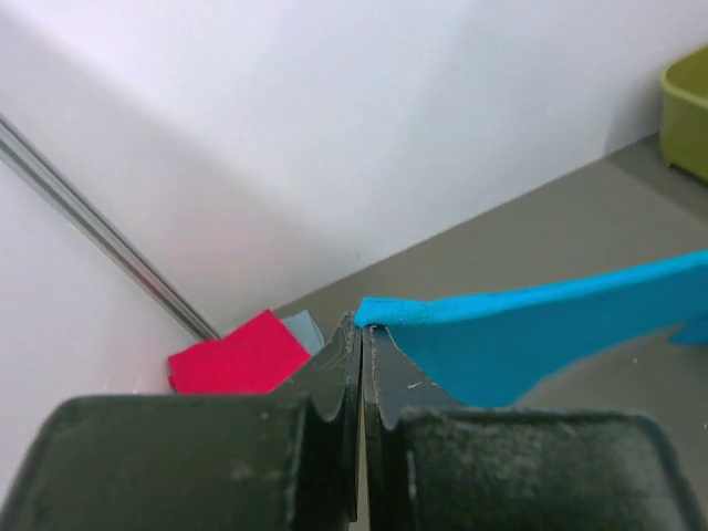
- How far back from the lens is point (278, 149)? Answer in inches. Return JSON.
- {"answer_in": 27.1}
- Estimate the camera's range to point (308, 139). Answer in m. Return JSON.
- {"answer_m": 0.692}
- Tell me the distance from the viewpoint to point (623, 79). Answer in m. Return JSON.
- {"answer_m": 0.784}
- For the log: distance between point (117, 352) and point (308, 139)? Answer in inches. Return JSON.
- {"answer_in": 16.7}
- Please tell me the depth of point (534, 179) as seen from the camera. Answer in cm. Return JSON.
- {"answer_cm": 87.8}
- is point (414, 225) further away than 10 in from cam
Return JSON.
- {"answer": true}
